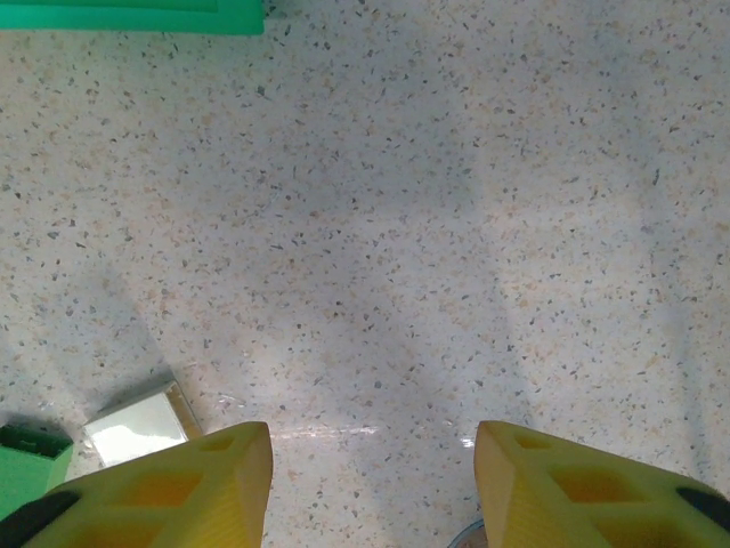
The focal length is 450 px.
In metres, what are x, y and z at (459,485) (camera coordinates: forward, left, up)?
(0.226, -0.047, -0.105)

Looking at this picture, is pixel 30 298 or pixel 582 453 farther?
pixel 30 298

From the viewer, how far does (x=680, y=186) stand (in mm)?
218

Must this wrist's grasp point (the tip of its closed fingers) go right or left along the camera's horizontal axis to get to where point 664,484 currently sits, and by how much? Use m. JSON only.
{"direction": "right", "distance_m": 0.041}

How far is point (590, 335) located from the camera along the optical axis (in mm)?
223

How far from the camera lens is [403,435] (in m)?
0.220

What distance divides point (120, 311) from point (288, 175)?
97mm

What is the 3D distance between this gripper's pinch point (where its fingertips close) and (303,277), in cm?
12.2

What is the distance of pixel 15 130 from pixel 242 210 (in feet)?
0.326

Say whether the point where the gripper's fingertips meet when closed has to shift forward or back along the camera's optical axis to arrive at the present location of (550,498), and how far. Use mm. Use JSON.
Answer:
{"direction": "back", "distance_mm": 32}

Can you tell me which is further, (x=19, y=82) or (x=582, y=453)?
(x=19, y=82)

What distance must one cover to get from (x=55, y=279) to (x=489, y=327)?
0.658ft

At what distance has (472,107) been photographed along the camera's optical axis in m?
0.204

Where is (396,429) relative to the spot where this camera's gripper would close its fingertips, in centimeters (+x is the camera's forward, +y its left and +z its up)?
(12.6, -1.3, -4.0)

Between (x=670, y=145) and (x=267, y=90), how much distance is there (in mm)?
193

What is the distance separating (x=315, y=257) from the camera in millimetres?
206

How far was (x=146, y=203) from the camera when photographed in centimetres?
19.6

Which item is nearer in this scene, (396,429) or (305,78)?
(305,78)

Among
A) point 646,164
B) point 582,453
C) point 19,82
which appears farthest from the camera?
point 646,164

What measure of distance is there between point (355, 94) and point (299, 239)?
0.069m

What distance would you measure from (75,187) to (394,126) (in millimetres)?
142

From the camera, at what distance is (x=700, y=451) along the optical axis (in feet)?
0.778

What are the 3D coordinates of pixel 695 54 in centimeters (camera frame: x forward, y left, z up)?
(21.1, -15.7, 10.7)

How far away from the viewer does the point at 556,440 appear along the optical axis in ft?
0.260

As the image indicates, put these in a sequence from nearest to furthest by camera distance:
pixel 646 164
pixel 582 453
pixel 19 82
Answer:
pixel 582 453, pixel 19 82, pixel 646 164

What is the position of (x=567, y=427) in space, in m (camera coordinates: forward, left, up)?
(0.228, -0.103, -0.076)

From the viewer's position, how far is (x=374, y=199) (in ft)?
0.672
